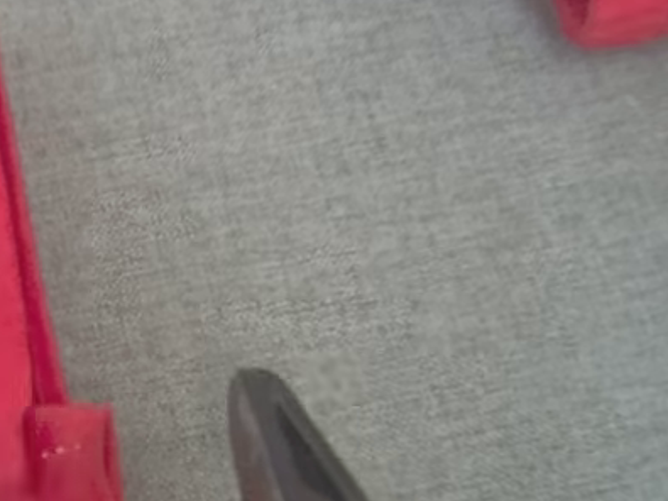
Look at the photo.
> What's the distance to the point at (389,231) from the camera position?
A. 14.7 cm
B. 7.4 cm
A
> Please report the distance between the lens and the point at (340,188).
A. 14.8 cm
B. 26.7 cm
A
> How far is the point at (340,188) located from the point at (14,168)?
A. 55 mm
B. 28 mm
A
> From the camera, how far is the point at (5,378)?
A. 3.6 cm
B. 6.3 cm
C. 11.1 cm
C
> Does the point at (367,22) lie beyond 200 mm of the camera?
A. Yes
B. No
B
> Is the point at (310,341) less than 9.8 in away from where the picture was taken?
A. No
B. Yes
B
